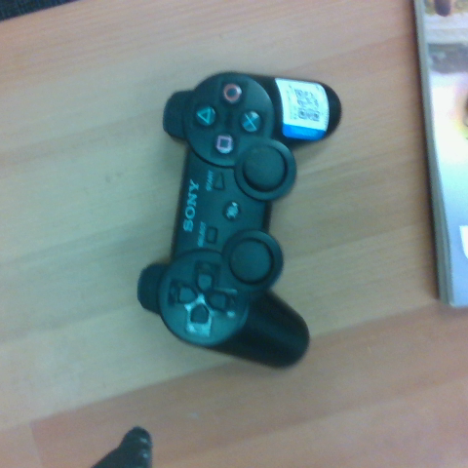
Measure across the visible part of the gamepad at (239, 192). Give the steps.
True span ≈ 13.6 cm
Edge pixels: (218, 350), (256, 76)
Span in pixels = √((256 − 218)² + (350 − 76)²) = 277 px
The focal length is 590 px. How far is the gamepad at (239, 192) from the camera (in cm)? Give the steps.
Depth = focal length × true span ÷ span in pixels = 590 × 13.6 ÷ 277 = 29.0 cm
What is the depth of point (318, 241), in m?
0.332
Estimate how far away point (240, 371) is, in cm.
32.9
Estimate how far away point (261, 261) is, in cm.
28.5
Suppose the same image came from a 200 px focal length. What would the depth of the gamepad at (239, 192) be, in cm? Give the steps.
Depth = focal length × true span ÷ span in pixels = 200 × 13.6 ÷ 277 = 9.8 cm
